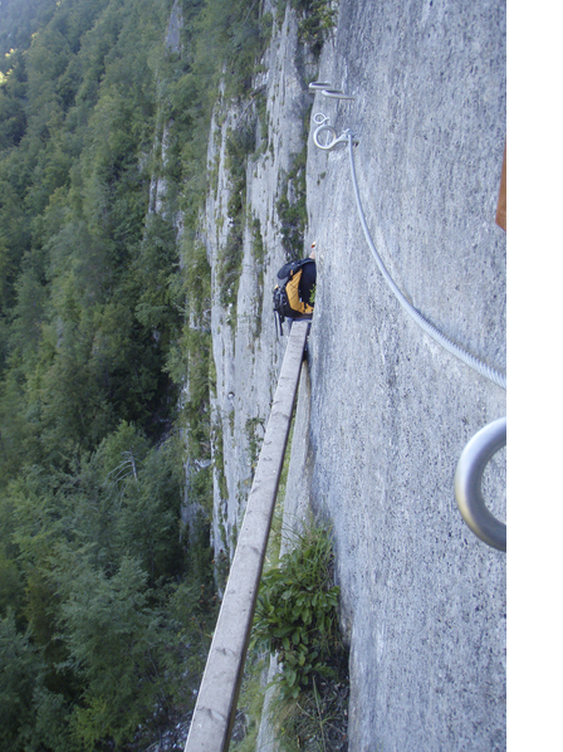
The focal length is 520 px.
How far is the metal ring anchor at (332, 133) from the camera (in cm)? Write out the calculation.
Endpoints: (313, 116), (357, 143)
Real size: about 30.4 cm
Size in the image = sqrt((357 - 313)^2 + (143 - 116)^2) = 52 px
Depth = focal length * real size / size in the image = 520 * 30.4 / 52 = 304.0 cm
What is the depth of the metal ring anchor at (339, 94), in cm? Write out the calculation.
Endpoints: (320, 91), (354, 98)
Real size: about 22.0 cm
Size in the image = sqrt((354 - 320)^2 + (98 - 91)^2) = 35 px
Depth = focal length * real size / size in the image = 520 * 22.0 / 35 = 326.9 cm
